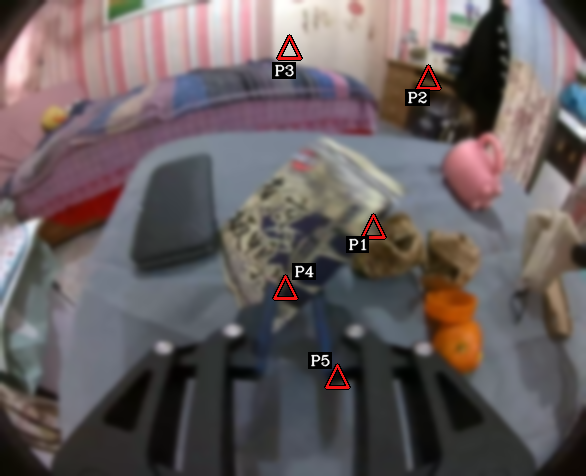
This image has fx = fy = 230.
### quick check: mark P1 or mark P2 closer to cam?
Mark P1.

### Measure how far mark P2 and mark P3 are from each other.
141.4 centimeters.

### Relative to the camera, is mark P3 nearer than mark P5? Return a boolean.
False

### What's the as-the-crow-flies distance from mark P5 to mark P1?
6.6 centimeters.

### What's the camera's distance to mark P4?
11.5 centimeters.

